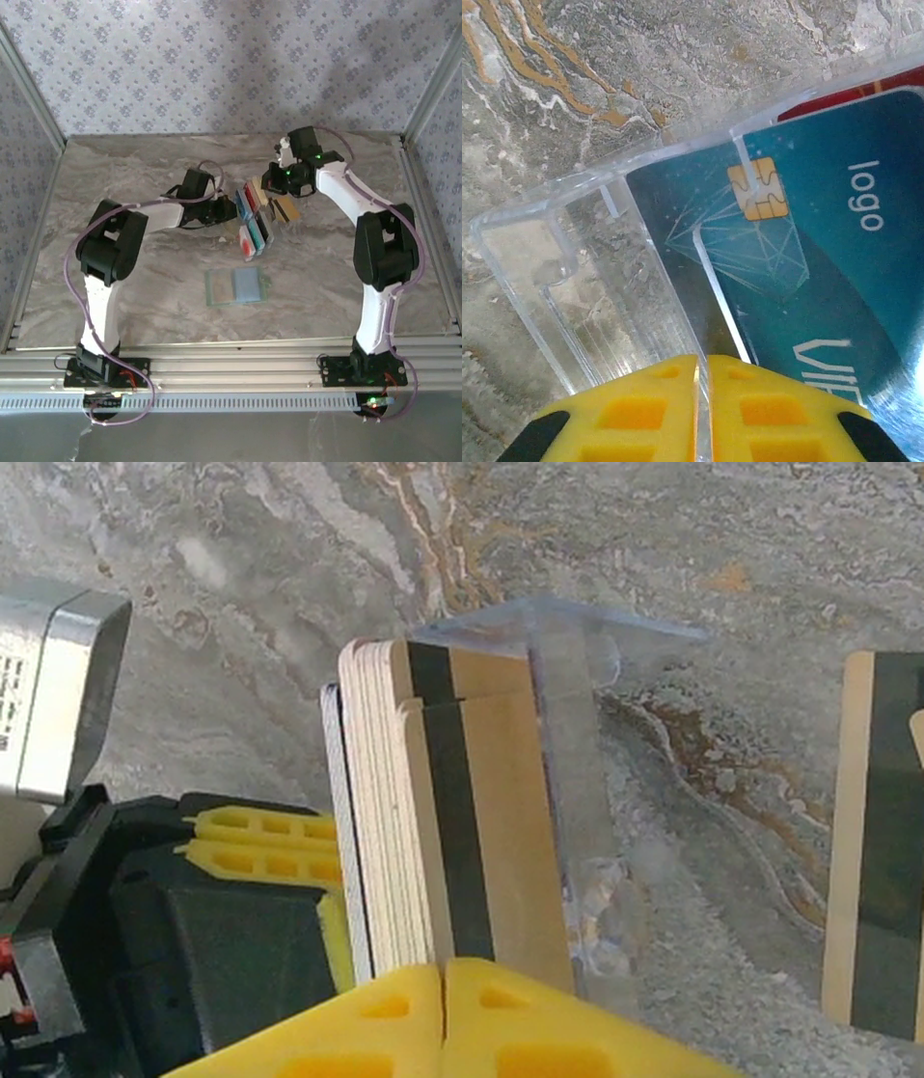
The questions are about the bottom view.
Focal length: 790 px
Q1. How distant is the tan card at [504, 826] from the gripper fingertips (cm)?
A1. 3.0 cm from the fingertips.

